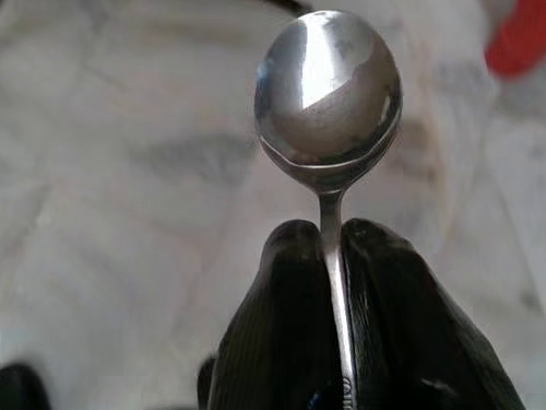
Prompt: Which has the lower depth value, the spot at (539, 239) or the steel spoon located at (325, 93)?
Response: the steel spoon located at (325, 93)

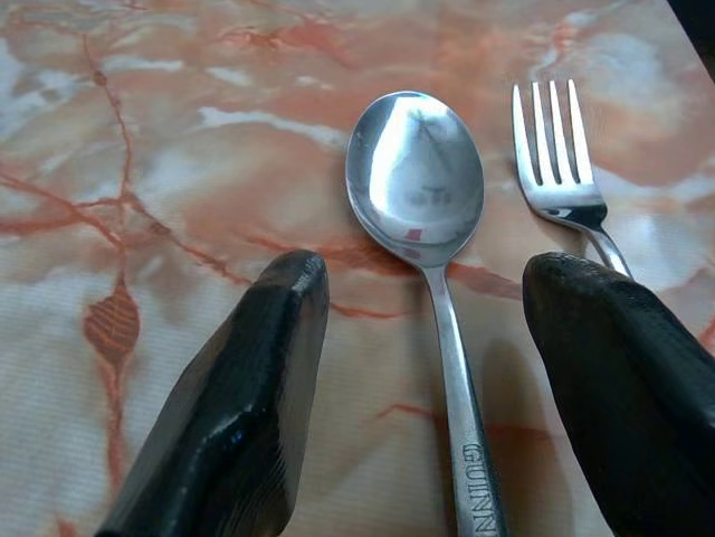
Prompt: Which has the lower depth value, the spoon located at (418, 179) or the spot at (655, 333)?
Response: the spot at (655, 333)

